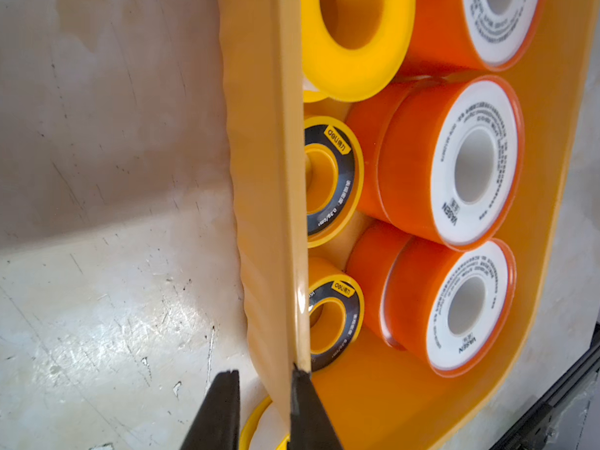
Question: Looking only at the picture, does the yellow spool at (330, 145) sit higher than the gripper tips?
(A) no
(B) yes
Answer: (B) yes

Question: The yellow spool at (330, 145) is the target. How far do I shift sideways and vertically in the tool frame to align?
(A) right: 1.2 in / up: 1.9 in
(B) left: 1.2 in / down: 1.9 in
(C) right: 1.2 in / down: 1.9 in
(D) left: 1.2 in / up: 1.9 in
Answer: (A) right: 1.2 in / up: 1.9 in

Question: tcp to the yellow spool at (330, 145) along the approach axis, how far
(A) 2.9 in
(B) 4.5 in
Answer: (A) 2.9 in

